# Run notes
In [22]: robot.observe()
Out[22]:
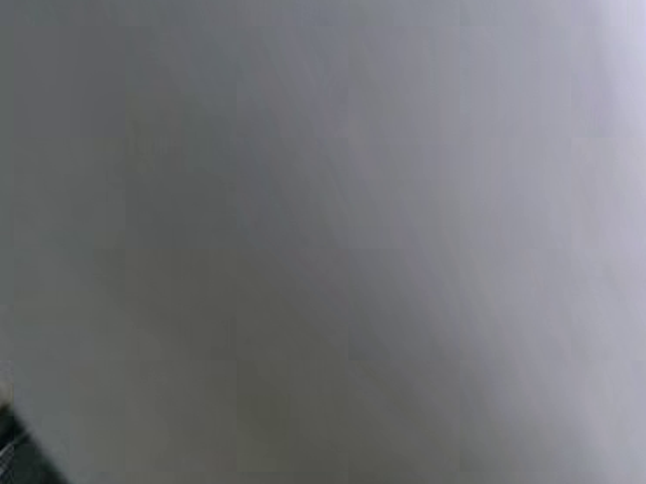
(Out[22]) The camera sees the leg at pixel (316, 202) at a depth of 1.7 in.
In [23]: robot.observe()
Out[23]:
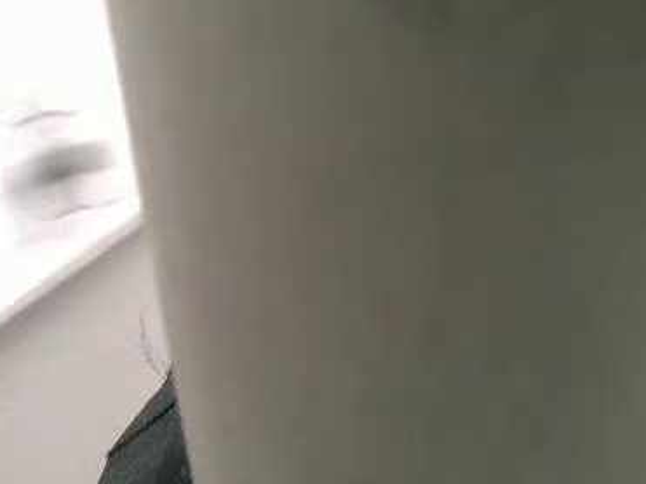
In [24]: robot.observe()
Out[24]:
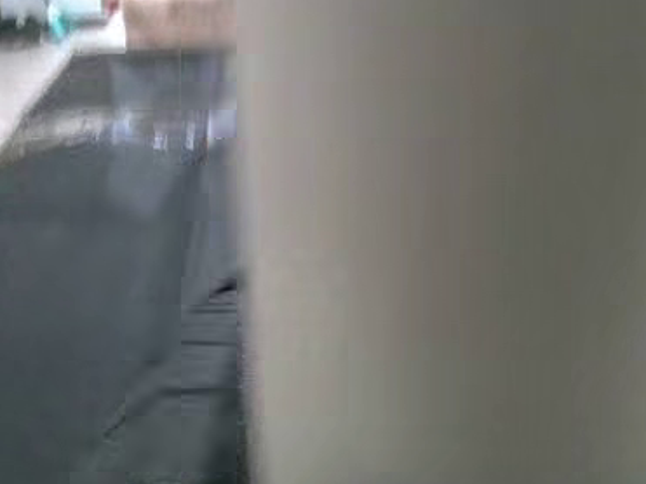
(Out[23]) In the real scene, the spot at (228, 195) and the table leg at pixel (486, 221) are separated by 0.7 in, point to point.
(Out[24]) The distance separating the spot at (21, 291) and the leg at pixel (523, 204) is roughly 13.8 in.
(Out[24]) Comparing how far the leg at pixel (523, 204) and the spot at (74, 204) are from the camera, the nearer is the leg at pixel (523, 204).
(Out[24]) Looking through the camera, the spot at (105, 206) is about 17.3 in away.
